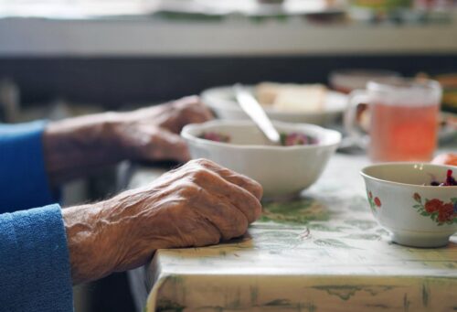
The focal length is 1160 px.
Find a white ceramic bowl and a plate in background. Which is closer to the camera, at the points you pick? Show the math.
White ceramic bowl: at (263, 155), depth ≈ 117.4 cm
Plate in background: at (234, 112), depth ≈ 145.3 cm
Compare the depths: 117.4 < 145.3
Closer: white ceramic bowl
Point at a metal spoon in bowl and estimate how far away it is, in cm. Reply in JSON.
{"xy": [256, 112], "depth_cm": 136.7}
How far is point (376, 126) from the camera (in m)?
1.381
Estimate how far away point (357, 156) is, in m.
1.425
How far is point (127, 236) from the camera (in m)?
1.049
